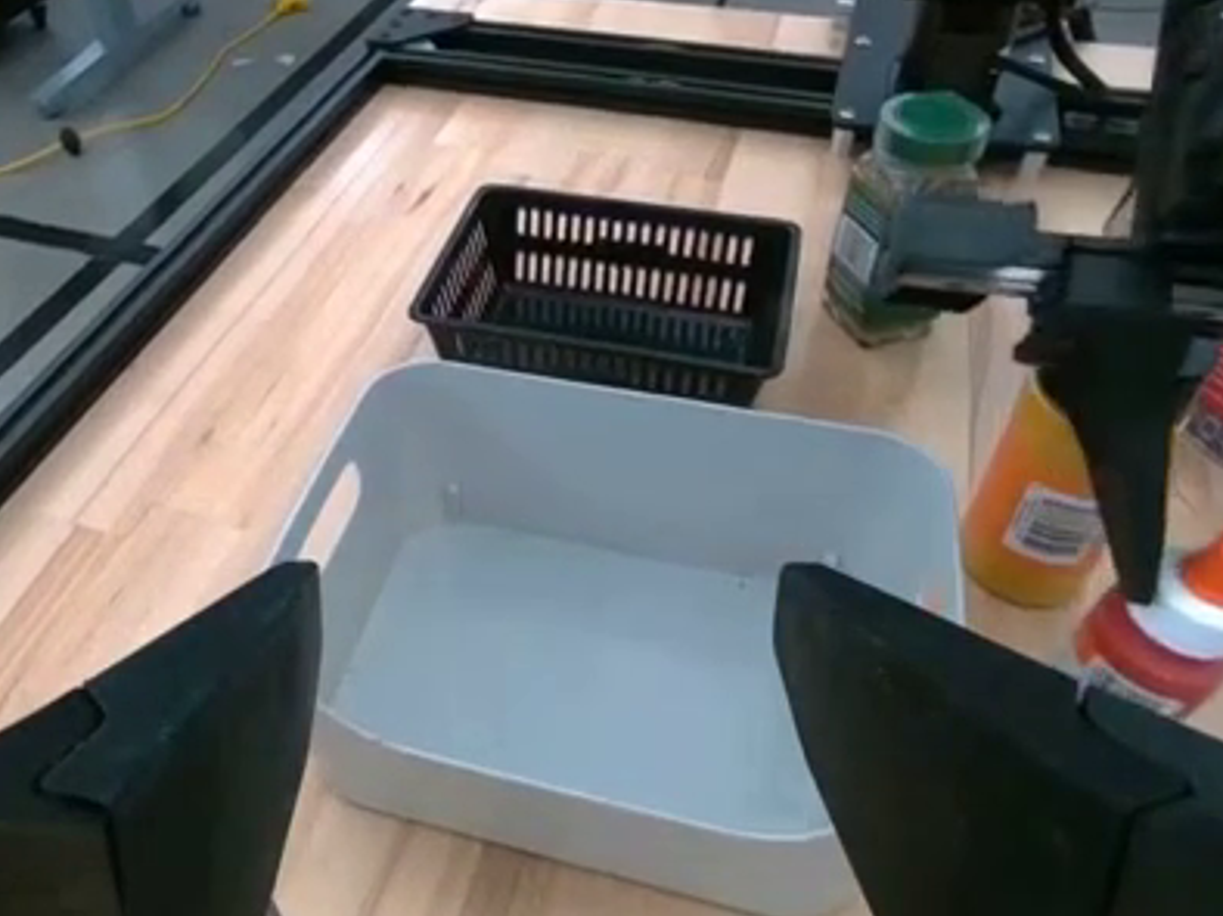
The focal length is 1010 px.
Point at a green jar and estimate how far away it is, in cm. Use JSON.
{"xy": [923, 163], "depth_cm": 42.1}
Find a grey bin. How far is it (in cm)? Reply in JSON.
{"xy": [569, 523], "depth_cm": 39.2}
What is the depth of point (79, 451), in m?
0.454
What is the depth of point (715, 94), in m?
0.637
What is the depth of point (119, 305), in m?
0.502
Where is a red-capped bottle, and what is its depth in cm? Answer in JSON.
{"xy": [1156, 650], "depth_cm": 26.2}
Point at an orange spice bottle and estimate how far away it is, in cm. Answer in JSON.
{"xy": [1032, 535], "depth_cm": 35.0}
